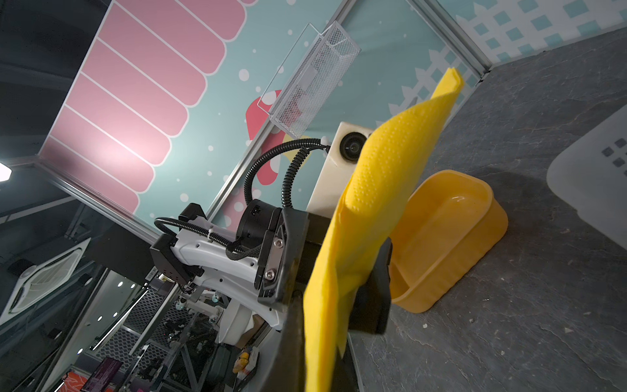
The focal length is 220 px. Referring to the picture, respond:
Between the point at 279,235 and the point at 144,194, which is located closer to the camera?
the point at 279,235

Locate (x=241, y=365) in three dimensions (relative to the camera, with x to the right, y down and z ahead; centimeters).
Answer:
(-22.2, 55.4, 73.1)

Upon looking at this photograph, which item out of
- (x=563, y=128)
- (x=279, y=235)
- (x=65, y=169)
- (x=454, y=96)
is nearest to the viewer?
(x=454, y=96)

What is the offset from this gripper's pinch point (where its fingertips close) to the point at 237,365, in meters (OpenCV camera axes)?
(-0.236, 0.507, 0.640)

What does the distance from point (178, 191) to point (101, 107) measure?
30.8 cm

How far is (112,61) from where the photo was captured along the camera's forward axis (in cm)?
62.2

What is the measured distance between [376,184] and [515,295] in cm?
34.0

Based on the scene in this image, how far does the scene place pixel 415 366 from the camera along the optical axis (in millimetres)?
332

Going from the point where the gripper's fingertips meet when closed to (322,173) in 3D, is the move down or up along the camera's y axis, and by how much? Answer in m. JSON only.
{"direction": "up", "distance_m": 0.061}

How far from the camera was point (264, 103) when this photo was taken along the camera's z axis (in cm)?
66.2

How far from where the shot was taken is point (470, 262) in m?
0.336

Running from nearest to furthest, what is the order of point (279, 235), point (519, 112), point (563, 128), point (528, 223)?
point (279, 235)
point (528, 223)
point (563, 128)
point (519, 112)

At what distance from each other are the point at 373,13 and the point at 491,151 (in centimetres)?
47.2

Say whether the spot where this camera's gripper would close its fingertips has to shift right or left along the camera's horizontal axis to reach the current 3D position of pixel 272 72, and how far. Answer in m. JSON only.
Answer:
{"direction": "left", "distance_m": 0.104}

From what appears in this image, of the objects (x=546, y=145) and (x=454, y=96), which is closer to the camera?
(x=454, y=96)

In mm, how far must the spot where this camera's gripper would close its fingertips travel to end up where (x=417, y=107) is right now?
88

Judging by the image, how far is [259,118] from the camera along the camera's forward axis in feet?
2.207

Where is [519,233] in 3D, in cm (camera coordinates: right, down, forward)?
(30.5, 6.2, 31.7)

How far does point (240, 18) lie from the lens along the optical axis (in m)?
0.612

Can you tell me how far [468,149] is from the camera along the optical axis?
1.644 ft

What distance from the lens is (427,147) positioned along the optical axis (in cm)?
8.2

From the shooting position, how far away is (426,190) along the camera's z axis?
0.453 m

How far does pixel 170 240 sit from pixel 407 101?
708 mm

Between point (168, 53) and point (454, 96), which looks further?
point (168, 53)

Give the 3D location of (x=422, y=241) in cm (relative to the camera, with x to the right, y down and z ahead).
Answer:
(23.6, 10.5, 45.4)

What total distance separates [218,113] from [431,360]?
723 millimetres

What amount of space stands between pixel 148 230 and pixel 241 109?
489mm
